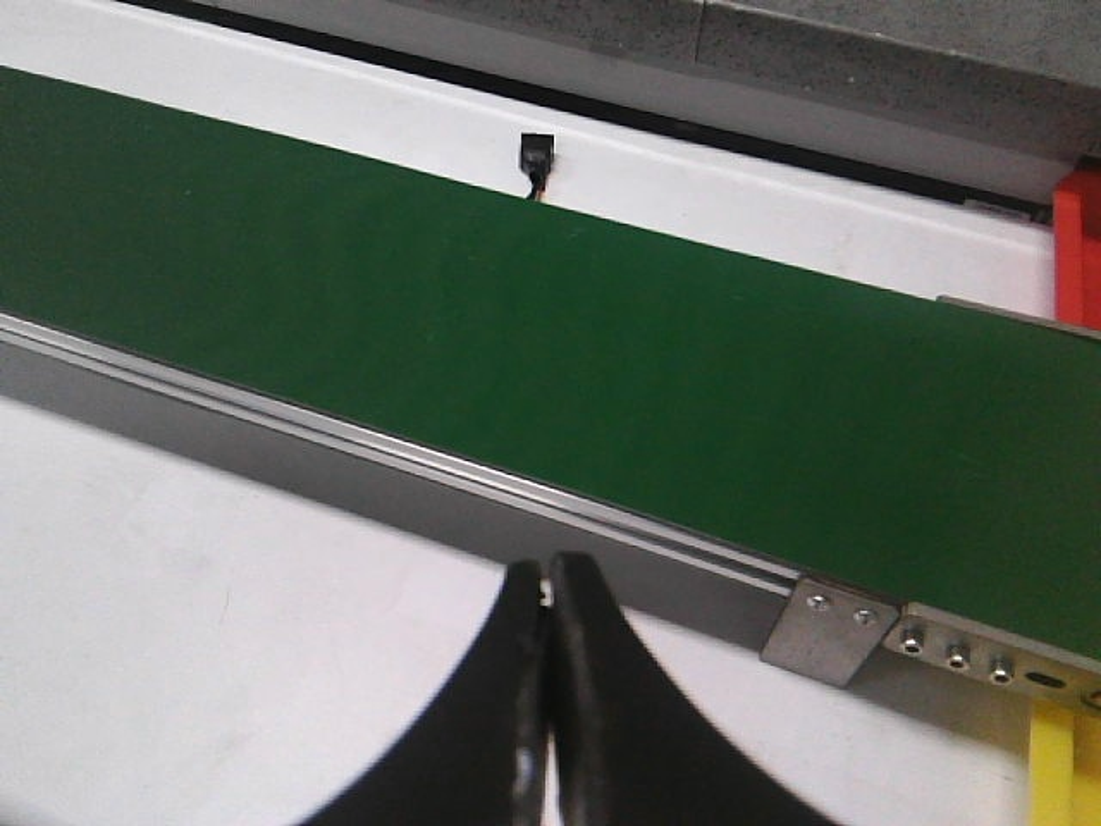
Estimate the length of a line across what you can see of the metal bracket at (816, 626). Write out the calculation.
True size: about 3.3 cm
Endpoints: (785, 611), (870, 653)
Size in pixels = sqrt((870 - 785)^2 + (653 - 611)^2) = 95 px
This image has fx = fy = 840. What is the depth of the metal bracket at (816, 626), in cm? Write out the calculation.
Depth = focal length * true size / size in pixels = 840 * 3.3 / 95 = 29.2 cm
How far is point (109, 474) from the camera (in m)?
0.387
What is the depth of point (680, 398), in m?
0.331
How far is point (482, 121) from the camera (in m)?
0.561
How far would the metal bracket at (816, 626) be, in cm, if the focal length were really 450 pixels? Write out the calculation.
Depth = focal length * true size / size in pixels = 450 * 3.3 / 95 = 15.6 cm
